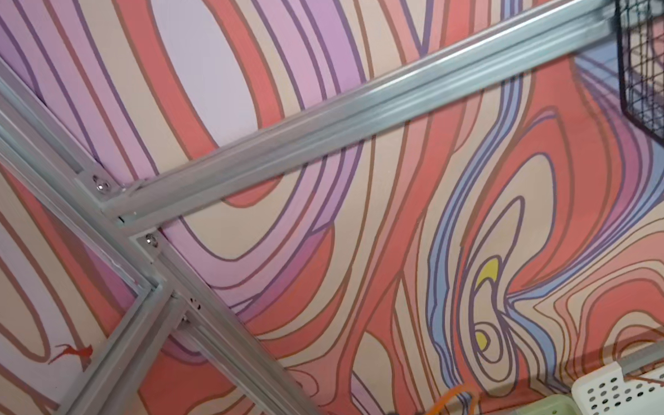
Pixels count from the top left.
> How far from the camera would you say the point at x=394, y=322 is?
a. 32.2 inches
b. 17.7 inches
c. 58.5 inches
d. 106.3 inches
b
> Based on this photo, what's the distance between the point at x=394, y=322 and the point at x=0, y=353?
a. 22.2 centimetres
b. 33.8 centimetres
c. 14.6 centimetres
b
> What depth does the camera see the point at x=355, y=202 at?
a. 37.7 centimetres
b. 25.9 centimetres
a
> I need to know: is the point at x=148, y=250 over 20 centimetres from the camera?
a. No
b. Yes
b
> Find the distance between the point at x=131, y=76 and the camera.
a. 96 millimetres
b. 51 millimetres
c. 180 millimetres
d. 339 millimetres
d
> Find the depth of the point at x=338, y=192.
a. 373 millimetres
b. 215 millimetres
a
